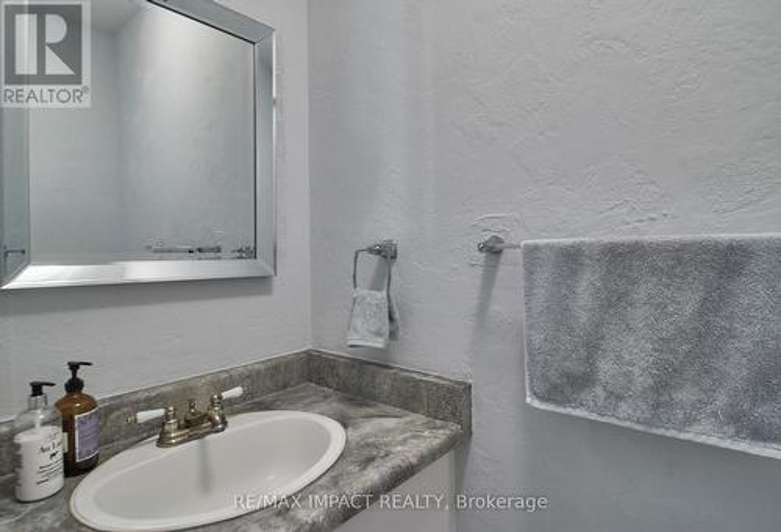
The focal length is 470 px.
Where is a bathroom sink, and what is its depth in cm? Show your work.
Position in the image: (208, 473)
Edge pixels: (71, 510), (345, 436)
Size in pixels = √((345 − 71)² + (510 − 436)²) = 284 px
Physical size ≈ 53.2 cm
Distance from the camera = focal length × physical size / size in pixels = 470 × 53.2 / 284 = 88.0 cm
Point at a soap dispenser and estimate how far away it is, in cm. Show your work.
Position in the image: (38, 448)
Edge pixels: (36, 500), (39, 381)
Size in pixels = √((39 − 36)² + (500 − 381)²) = 119 px
Physical size ≈ 18.0 cm
Distance from the camera = focal length × physical size / size in pixels = 470 × 18.0 / 119 = 71.1 cm
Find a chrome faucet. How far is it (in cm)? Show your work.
Position in the image: (189, 420)
Edge pixels: (127, 422), (242, 393)
Size in pixels = √((242 − 127)² + (422 − 393)²) = 119 px
Physical size ≈ 23.1 cm
Distance from the camera = focal length × physical size / size in pixels = 470 × 23.1 / 119 = 91.2 cm
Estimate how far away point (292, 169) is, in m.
1.219
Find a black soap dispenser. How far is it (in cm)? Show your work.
Position in the image: (78, 425)
Edge pixels: (75, 362), (82, 471)
Size in pixels = √((82 − 75)² + (471 − 362)²) = 109 px
Physical size ≈ 18.2 cm
Distance from the camera = focal length × physical size / size in pixels = 470 × 18.2 / 109 = 78.5 cm
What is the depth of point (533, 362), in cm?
82.5
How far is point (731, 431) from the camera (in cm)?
66.7
